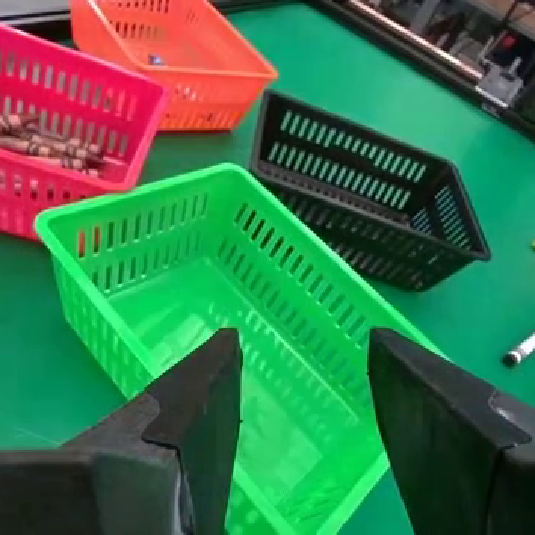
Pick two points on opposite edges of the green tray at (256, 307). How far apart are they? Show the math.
Physical size ≈ 15.7 cm
Edge pixels: (75, 203), (378, 481)
Size in the image = √((378 - 75)² + (481 - 203)²) = 411 px
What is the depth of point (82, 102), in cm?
28.9
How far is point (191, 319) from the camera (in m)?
0.259
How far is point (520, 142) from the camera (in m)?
0.702
